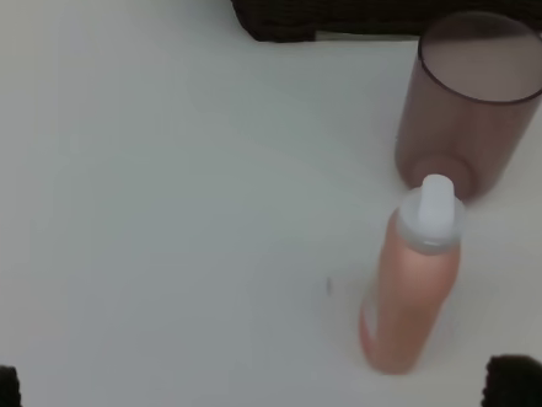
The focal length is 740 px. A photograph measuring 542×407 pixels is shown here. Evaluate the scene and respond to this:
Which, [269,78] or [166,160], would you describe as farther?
[269,78]

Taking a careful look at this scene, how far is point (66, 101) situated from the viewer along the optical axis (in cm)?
49.6

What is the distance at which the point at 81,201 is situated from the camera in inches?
17.72

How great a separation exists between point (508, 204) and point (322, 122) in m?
0.13

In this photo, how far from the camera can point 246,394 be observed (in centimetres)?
38.7

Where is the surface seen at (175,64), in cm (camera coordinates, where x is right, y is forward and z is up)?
(-6.7, 52.2, 9.8)

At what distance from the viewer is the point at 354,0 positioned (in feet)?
1.64

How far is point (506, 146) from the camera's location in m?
0.42

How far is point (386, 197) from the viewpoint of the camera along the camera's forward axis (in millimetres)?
465

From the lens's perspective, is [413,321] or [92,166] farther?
[92,166]

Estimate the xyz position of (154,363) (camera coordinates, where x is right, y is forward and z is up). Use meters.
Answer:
(-0.062, 0.394, -0.085)

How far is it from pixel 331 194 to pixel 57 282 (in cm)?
17.2

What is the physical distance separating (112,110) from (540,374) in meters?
0.42

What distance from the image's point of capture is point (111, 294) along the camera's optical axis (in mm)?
415

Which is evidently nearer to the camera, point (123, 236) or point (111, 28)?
point (123, 236)

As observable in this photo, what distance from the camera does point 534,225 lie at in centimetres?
45.9

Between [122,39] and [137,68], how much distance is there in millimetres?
31

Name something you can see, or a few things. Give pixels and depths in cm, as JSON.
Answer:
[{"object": "mauve cup", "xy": [473, 98], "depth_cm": 38.0}, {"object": "pink white-capped bottle", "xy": [411, 296], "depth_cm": 33.8}]
